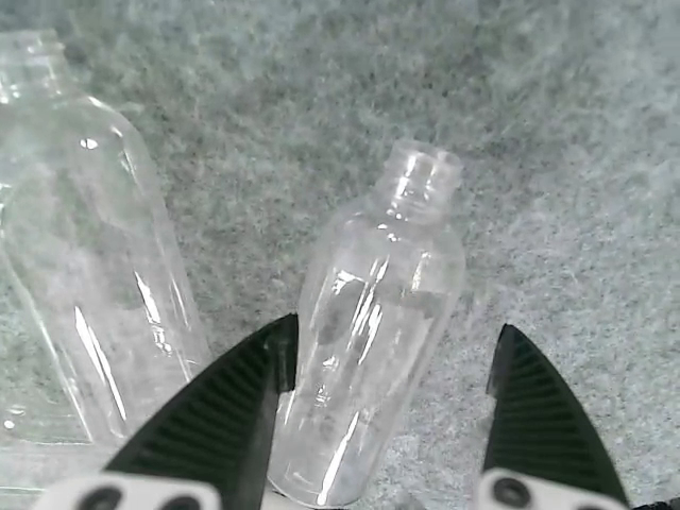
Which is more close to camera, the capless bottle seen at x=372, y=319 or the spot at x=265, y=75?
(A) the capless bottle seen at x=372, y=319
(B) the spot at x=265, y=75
(B) the spot at x=265, y=75
